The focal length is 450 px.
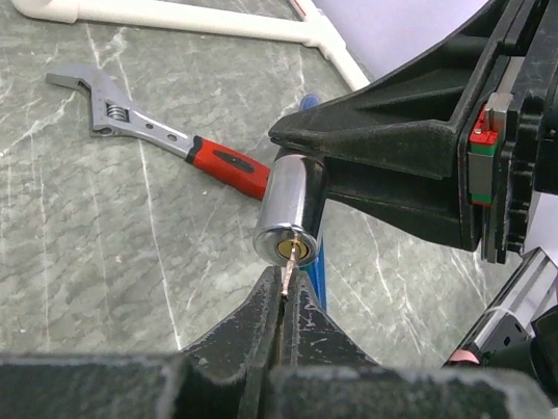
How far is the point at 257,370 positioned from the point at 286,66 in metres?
0.539

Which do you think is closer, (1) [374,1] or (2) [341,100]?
(2) [341,100]

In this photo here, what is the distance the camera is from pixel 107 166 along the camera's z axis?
14.20 inches

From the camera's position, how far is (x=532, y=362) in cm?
37.3

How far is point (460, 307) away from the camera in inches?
18.76

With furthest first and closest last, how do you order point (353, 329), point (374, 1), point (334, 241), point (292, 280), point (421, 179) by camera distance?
1. point (374, 1)
2. point (334, 241)
3. point (353, 329)
4. point (421, 179)
5. point (292, 280)

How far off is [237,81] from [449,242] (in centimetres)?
37.5

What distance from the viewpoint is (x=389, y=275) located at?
449 millimetres

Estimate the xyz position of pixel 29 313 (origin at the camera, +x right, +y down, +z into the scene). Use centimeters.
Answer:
(-14.9, 6.3, 27.6)

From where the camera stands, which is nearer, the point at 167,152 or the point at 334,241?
the point at 167,152

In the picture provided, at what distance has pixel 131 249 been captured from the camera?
1.086ft

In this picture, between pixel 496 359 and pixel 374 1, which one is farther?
pixel 374 1

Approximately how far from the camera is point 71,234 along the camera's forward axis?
1.035 ft

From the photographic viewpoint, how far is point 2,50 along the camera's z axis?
0.374 metres

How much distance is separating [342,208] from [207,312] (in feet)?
0.648

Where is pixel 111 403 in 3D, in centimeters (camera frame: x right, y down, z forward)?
(-1.2, 1.4, 3.3)

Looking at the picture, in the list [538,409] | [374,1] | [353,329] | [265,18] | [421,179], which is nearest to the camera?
[538,409]

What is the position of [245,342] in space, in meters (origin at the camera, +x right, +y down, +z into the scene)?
(-0.006, 0.025, 0.084)

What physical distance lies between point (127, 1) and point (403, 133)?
1.273 feet

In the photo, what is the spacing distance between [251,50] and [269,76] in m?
0.043

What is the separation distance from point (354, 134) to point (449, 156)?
37mm

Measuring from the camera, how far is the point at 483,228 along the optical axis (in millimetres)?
172

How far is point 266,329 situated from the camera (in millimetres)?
92
